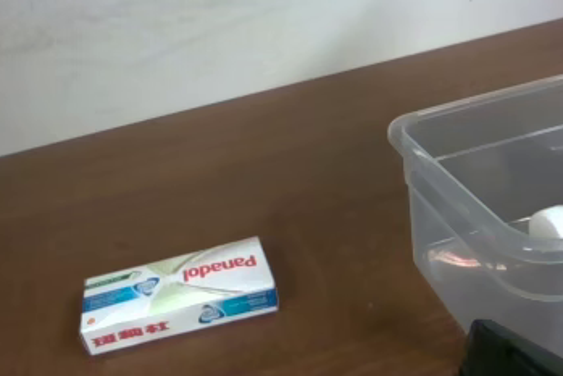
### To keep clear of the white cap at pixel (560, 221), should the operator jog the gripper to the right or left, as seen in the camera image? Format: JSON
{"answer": "left"}

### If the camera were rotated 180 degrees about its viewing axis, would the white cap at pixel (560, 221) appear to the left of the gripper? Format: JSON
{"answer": "yes"}

